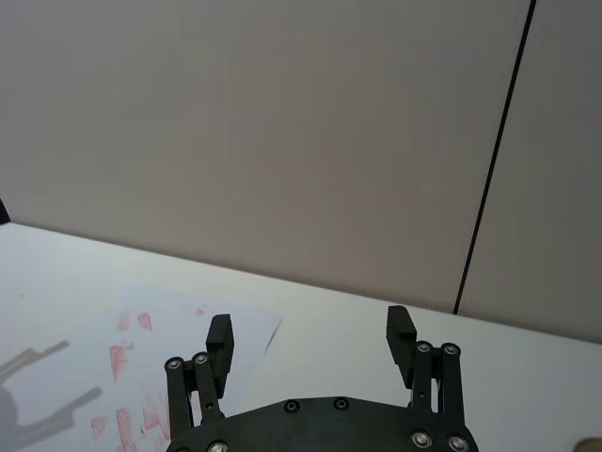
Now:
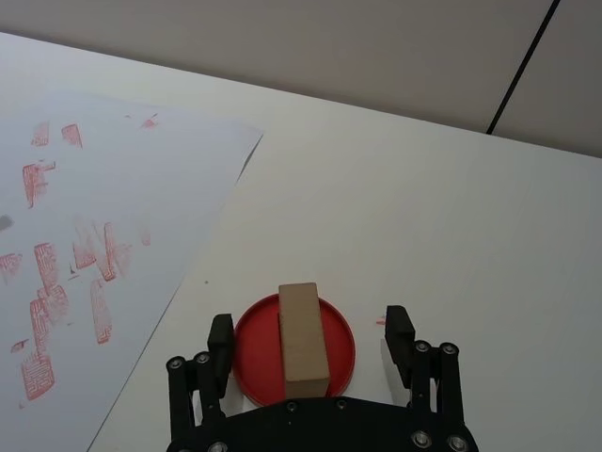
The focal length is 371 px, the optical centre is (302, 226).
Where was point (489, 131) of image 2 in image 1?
[455, 311]
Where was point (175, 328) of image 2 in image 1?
out of view
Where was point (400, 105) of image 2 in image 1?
[385, 292]
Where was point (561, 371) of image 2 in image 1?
out of view
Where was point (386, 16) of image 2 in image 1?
[368, 235]
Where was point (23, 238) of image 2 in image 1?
[109, 404]
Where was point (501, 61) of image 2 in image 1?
[453, 263]
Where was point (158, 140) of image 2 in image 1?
[206, 325]
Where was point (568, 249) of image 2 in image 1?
[522, 411]
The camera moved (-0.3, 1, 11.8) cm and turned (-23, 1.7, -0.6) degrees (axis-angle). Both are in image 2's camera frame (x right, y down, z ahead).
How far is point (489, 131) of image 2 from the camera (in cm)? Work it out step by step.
In image 1: (455, 311)
Lens distortion: small
Without the rotation = (455, 311) rotated by (23, -1.7, 0.6) degrees = (441, 161)
Parallax in x = 441 - 489 = -48 px
Pixels from centre = 441 - 302 = 139 px
Depth = (focal length * move right - pixels from centre * move ahead) / parallax = (371 * (-0.3) - 139 * 11.8) / (-48) = (-111.3 - 1640.2) / (-48) = -1751.5 / (-48) = 36.5 cm
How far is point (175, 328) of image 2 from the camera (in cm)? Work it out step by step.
In image 1: out of view, so can't triangulate
Estimated depth: about 21.2 cm
